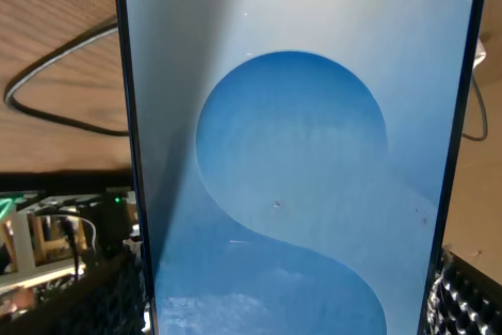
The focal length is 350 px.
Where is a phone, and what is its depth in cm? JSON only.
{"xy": [298, 51], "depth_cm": 7.1}
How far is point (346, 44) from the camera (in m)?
0.071
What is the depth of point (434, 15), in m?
0.069
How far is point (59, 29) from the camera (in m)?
0.193
